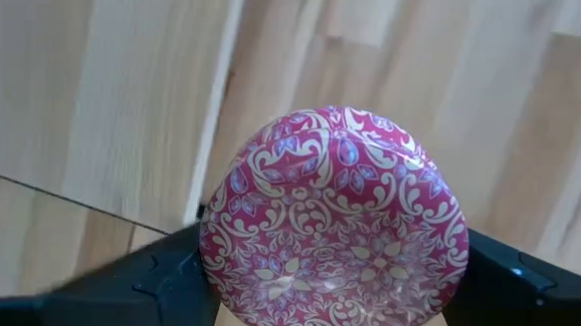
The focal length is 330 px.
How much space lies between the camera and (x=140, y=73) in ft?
0.624

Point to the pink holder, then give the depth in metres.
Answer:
(333, 227), 0.077 metres

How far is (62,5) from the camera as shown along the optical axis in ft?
0.654

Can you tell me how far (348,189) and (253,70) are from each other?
16.7cm

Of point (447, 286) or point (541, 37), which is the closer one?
point (447, 286)

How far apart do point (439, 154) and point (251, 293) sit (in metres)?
0.158

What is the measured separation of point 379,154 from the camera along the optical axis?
0.070 metres

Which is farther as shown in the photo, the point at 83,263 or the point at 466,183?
the point at 83,263

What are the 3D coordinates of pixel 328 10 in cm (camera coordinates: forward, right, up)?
(20.8, 2.4, 9.8)

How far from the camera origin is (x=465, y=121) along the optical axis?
19.3 centimetres

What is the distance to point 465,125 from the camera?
19.3 centimetres

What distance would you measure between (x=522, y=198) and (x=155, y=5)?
241 millimetres

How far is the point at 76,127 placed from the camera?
20.3 cm

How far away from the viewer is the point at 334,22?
20.8cm

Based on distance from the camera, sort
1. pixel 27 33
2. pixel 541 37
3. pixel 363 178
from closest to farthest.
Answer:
pixel 363 178 < pixel 541 37 < pixel 27 33

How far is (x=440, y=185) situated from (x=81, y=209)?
10.84 inches

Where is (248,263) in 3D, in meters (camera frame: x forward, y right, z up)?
(0.081, -0.010, -0.025)

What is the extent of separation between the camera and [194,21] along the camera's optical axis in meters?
0.181
